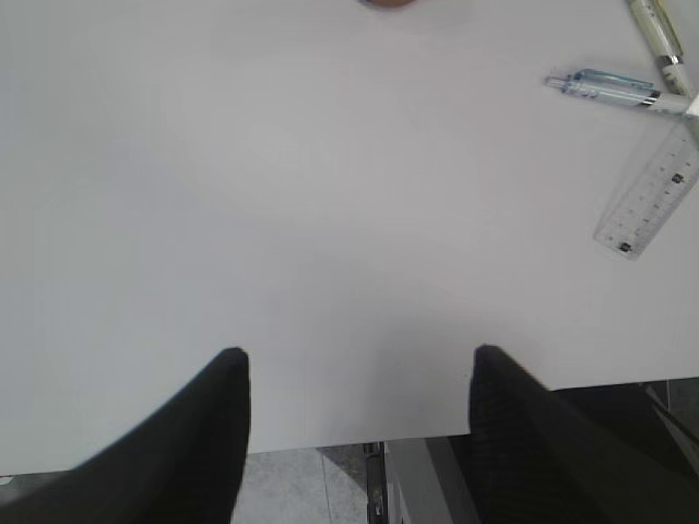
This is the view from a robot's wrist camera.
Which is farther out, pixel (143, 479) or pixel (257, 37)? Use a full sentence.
When pixel (143, 479) and pixel (257, 37) are compared by camera distance, the farther is pixel (257, 37).
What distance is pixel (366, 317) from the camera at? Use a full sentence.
The distance between the camera and pixel (366, 317) comes out to 34.8cm.
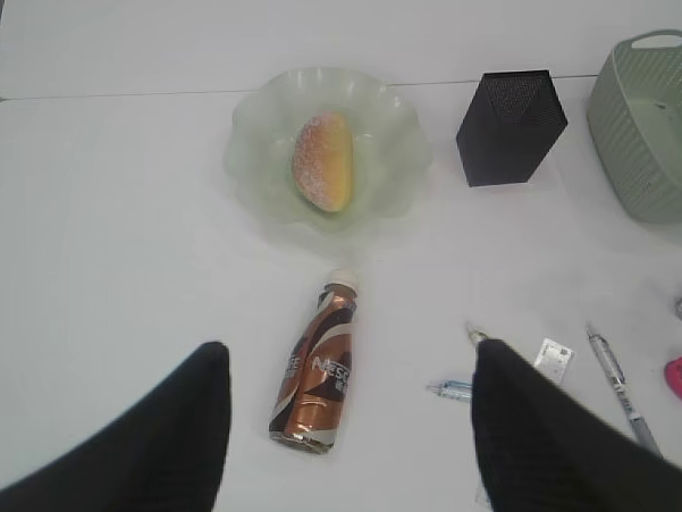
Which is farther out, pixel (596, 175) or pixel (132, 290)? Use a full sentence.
When pixel (596, 175) and pixel (132, 290) are compared by camera distance, the farther is pixel (596, 175).
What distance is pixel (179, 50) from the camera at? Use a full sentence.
The distance between the camera and pixel (179, 50) comes out to 69.7cm.
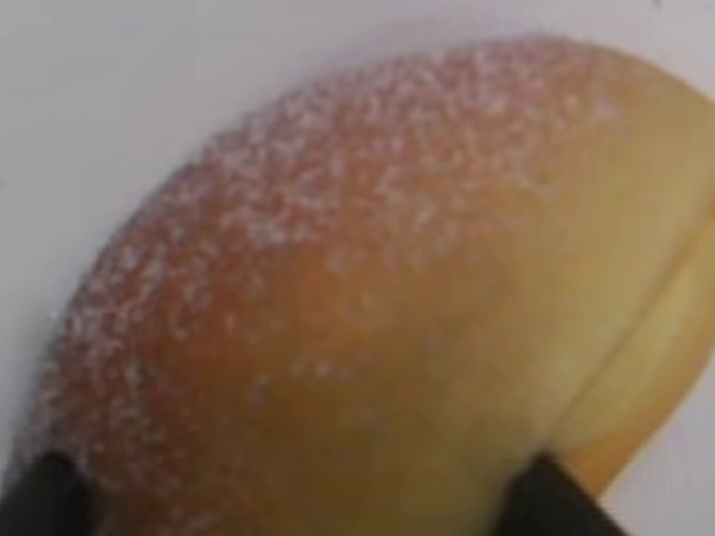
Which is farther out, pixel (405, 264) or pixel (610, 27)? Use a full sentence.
When pixel (405, 264) and pixel (610, 27) are compared by camera distance, the farther is pixel (610, 27).
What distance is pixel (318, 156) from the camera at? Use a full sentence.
The distance between the camera and pixel (318, 156) comes out to 11.9cm.
